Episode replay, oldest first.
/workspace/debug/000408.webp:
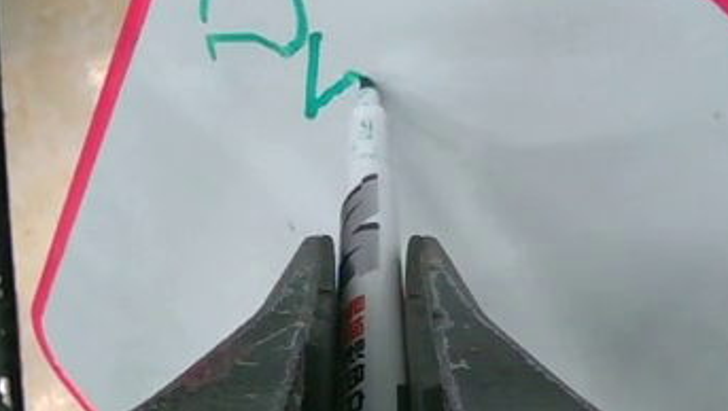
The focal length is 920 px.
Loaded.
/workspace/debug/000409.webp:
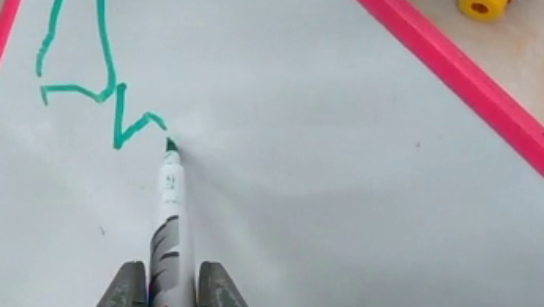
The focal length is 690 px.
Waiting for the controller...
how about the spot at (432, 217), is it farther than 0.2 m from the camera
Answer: No
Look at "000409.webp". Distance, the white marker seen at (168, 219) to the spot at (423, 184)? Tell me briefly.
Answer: I'd say 0.057 m.
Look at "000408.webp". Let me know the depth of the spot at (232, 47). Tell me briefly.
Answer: It's 0.216 m away.
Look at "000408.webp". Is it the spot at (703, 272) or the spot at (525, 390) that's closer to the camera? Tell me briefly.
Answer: The spot at (525, 390), by the look of it.
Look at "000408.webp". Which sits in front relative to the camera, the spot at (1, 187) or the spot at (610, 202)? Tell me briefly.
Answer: The spot at (610, 202), it seems.
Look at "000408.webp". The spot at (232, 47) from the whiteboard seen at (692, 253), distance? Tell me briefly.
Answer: ~0.116 m
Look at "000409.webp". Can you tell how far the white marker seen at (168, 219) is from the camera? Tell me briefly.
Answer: Approximately 0.156 m.
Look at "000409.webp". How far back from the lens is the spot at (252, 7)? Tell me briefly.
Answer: The spot at (252, 7) sits about 0.160 m away.
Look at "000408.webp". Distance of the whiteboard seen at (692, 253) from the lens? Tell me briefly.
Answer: The whiteboard seen at (692, 253) sits about 0.155 m away.
